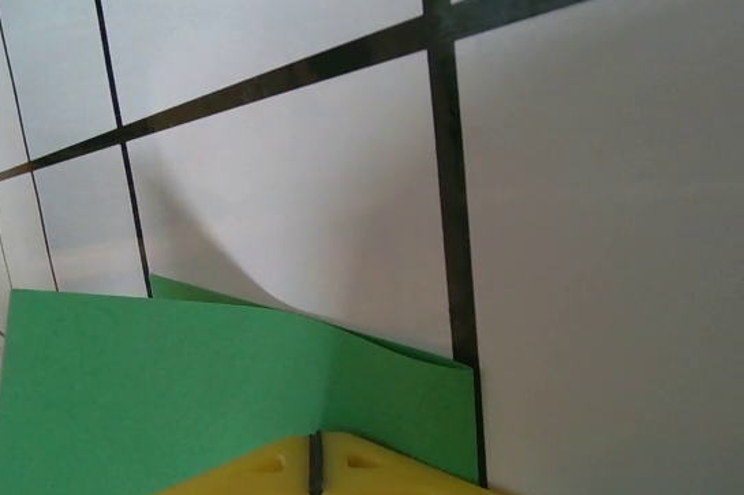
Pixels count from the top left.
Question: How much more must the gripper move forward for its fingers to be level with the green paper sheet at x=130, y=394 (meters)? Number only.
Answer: 0.024

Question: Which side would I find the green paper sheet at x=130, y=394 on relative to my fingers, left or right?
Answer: left

